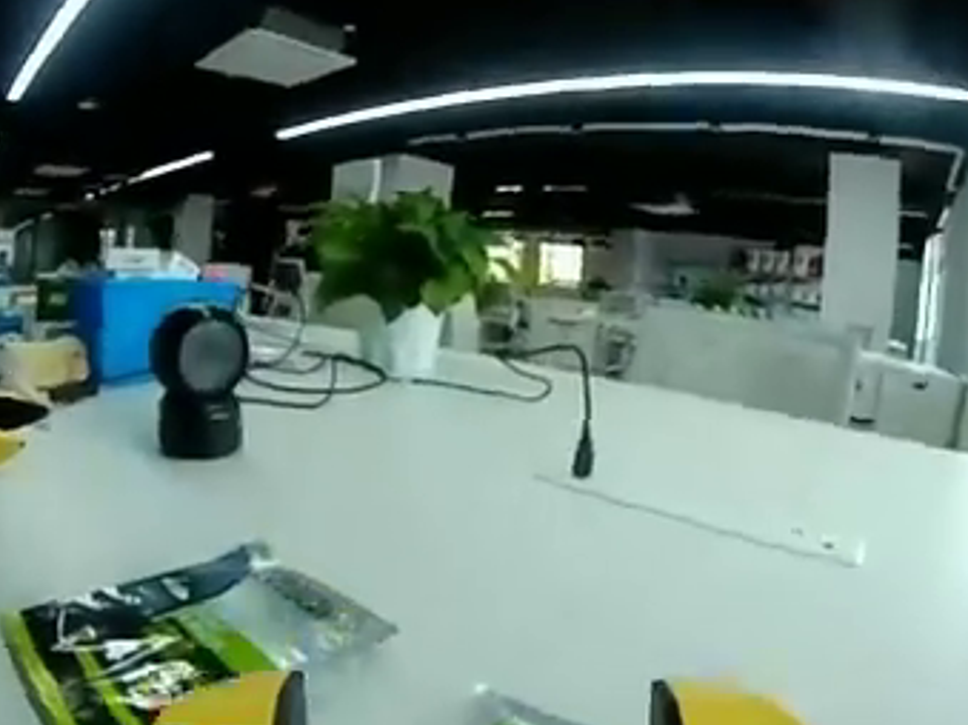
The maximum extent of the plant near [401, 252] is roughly 27.3 centimetres.
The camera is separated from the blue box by 68.6 centimetres.
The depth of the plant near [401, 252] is 92.4 centimetres.
